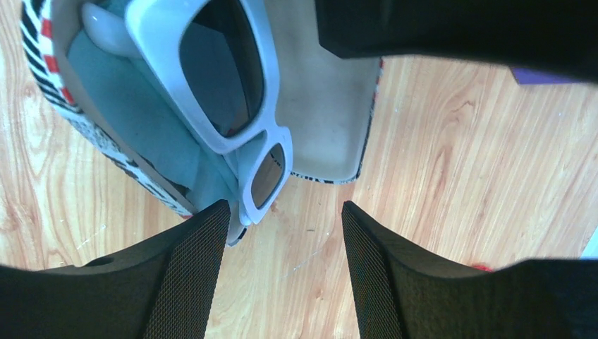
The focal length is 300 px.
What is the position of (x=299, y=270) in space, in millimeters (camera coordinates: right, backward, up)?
(2, -253, -86)

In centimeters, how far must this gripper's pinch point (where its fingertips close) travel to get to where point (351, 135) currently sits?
5.0

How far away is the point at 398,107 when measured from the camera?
0.748 ft

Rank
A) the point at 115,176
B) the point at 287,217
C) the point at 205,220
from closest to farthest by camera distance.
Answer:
the point at 205,220
the point at 115,176
the point at 287,217

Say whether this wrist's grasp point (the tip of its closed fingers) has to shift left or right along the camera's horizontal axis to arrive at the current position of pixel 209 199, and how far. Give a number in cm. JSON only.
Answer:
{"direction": "left", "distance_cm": 3.3}

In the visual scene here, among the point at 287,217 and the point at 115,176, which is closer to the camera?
the point at 115,176

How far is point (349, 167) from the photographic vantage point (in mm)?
180

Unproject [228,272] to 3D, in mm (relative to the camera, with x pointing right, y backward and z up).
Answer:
(-51, -227, -78)

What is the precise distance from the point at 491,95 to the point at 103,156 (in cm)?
29.5

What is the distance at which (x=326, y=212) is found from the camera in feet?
0.787

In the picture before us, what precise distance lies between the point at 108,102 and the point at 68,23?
1.9 cm

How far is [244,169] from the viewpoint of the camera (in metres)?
0.140

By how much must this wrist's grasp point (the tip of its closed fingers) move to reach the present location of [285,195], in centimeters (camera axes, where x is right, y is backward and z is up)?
(-0.2, -7.1, -0.1)

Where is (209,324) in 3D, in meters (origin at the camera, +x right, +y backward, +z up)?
(-0.069, -0.239, -0.124)

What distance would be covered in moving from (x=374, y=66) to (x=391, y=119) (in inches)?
4.81

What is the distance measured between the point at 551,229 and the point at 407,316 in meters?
0.451

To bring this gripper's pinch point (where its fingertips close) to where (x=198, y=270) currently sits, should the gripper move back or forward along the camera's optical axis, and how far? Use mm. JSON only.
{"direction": "back", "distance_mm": 46}

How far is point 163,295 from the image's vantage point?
7.7 cm

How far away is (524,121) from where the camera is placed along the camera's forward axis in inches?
11.33

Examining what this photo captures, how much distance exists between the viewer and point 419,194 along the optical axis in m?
0.272

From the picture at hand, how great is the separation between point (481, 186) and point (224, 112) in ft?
0.946

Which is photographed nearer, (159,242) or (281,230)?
(159,242)

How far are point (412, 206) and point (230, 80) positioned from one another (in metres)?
0.220

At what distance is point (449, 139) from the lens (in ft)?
0.852

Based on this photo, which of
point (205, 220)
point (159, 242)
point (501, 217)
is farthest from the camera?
point (501, 217)

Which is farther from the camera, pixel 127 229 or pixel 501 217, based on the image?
pixel 501 217

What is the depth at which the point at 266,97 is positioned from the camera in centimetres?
12.0
